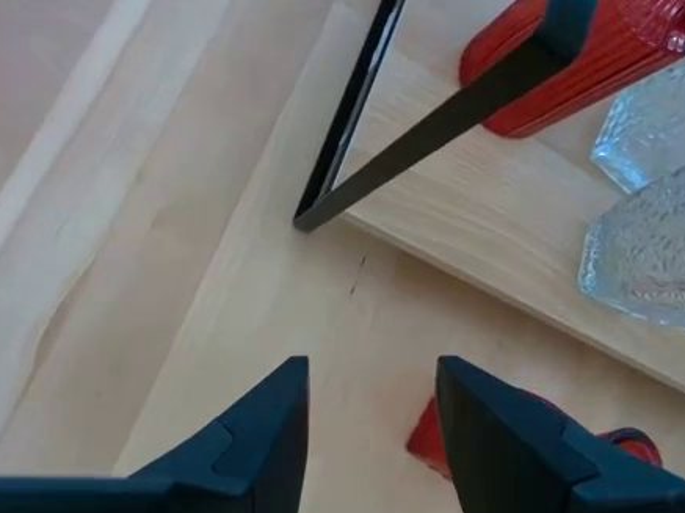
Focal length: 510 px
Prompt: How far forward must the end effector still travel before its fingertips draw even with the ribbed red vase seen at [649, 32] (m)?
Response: 0.102

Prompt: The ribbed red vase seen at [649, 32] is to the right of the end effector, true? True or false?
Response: True.

